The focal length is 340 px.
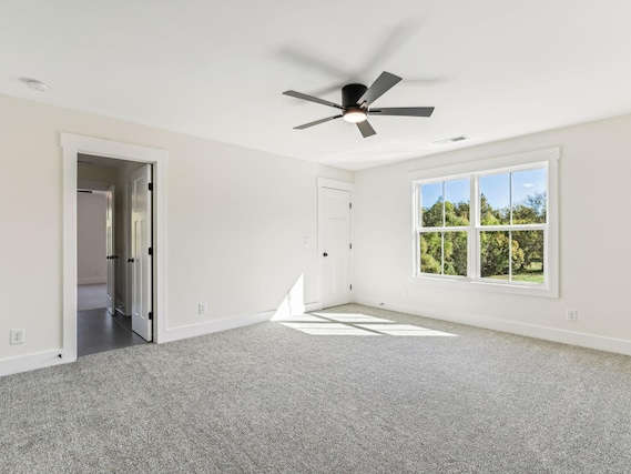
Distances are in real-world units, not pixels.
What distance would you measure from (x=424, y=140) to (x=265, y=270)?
2808 millimetres

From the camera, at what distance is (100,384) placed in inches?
113

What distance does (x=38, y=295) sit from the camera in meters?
3.25

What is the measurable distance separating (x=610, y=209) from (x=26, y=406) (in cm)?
549

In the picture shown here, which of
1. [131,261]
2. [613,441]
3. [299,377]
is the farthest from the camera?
[131,261]

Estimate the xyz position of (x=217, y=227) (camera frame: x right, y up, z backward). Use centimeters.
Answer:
(-126, 13, -447)

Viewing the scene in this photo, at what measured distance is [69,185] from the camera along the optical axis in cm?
341

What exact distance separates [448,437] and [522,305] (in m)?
2.77

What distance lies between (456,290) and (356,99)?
3.25 m

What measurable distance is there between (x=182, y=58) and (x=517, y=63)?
2419 millimetres

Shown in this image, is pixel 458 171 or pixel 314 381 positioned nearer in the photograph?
pixel 314 381

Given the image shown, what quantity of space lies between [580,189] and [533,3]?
2.68 metres

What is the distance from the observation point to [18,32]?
2.17 metres

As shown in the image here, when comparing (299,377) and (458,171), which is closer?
(299,377)

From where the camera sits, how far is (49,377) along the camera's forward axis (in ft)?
9.81

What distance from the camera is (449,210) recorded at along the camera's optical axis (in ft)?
16.4

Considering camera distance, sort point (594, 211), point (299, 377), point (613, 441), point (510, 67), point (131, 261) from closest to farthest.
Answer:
point (613, 441) → point (510, 67) → point (299, 377) → point (594, 211) → point (131, 261)

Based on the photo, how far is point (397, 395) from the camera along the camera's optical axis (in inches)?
102

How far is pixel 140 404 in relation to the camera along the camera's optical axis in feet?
8.24

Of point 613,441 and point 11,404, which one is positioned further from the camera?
point 11,404

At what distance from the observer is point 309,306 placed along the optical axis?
553cm

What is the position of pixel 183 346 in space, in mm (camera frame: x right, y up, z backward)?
(-1454, -1215, -3818)

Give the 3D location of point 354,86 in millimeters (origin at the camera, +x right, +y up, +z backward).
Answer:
(317, 1216, -2726)
